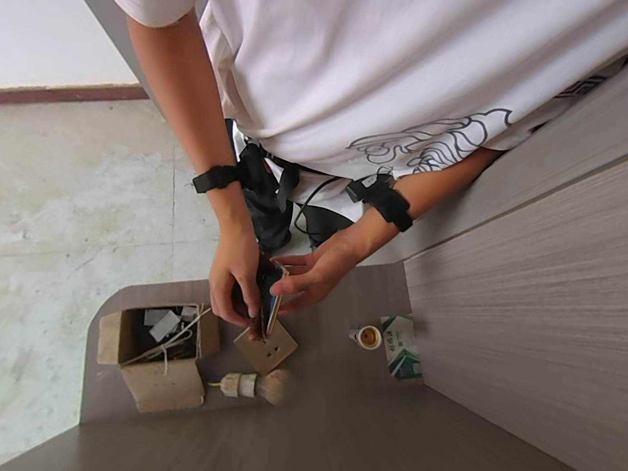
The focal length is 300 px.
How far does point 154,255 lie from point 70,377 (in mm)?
625

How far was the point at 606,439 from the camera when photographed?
237mm

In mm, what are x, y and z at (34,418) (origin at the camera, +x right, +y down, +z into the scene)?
(-1182, 775, 1274)

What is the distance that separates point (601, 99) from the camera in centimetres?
23.2

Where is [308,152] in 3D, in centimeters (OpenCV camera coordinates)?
(-0.6, -10.2, 37.1)

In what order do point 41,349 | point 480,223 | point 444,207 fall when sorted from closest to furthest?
point 480,223 < point 444,207 < point 41,349

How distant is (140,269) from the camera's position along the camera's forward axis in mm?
1430

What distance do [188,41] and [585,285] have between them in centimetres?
46.8

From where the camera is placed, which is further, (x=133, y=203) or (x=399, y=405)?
(x=133, y=203)

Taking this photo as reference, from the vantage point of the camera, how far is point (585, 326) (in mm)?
247

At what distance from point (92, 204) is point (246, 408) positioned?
1488 mm

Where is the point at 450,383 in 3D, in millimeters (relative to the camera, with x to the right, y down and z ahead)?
(231, 251, 511)

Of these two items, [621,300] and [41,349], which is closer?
[621,300]

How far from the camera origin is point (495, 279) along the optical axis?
357mm

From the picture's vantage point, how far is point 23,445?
1240mm

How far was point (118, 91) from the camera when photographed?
1.674m

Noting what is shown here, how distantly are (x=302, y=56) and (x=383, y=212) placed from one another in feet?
0.694

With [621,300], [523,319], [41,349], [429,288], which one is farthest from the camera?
[41,349]

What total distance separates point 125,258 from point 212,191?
132.1 cm

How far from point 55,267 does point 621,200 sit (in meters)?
1.916

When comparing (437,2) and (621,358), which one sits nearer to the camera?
(437,2)

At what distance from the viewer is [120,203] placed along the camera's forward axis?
60.05 inches

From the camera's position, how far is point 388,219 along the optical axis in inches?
15.84
